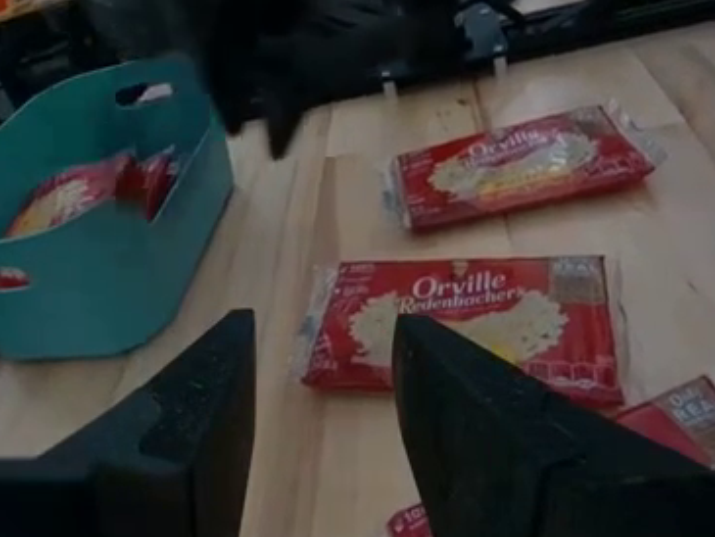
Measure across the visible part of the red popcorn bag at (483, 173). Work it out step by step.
Physical size ≈ 19.1 cm
Edges: (388, 193), (650, 138)
Apparent size = √((650 − 388)² + (193 − 138)²) = 268 px
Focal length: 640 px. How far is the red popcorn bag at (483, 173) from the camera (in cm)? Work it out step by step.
Depth = focal length × physical size ÷ apparent size = 640 × 19.1 ÷ 268 = 45.6 cm
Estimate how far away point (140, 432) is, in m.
0.064
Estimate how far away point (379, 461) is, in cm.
30.7
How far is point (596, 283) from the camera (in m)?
0.341
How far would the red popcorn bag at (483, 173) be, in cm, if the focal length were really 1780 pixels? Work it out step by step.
Depth = focal length × physical size ÷ apparent size = 1780 × 19.1 ÷ 268 = 126.9 cm
